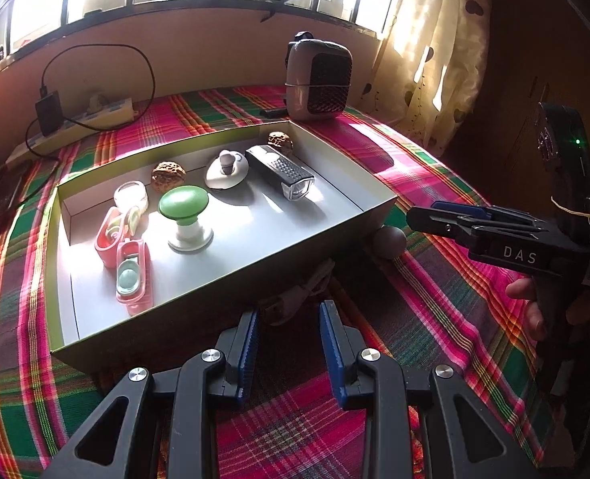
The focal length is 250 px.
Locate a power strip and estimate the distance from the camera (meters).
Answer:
(100,114), 0.262 meters

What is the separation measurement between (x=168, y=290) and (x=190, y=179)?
114 millimetres

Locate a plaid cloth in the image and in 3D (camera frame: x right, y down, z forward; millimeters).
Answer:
(429,278), at (109, 31, 178)

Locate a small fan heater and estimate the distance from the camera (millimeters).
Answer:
[321,79], 299 millimeters

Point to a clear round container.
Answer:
[130, 196]

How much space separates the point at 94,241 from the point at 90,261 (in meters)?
0.019

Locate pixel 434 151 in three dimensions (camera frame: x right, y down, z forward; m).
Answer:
(0.500, -0.317, 0.741)

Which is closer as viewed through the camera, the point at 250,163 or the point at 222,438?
the point at 222,438

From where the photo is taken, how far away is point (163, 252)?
14.9 cm

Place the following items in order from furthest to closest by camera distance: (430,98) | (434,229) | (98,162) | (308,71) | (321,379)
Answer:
(430,98)
(308,71)
(98,162)
(434,229)
(321,379)

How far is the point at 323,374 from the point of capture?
0.118 metres

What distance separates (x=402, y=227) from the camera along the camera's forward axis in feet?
0.699

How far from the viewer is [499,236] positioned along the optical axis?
0.098 m

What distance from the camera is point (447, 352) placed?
0.134 metres

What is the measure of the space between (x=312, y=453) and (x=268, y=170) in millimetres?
201

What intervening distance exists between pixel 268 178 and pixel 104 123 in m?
0.304

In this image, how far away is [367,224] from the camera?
173 mm

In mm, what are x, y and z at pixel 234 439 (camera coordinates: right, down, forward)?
(-28, 95, 86)

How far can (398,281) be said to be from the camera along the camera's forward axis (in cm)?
17.0

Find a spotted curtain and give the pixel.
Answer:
(445, 53)

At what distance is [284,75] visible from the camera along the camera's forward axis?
51.2cm

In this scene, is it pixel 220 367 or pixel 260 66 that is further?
pixel 260 66

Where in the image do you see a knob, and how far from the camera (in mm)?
(227, 170), 191 mm
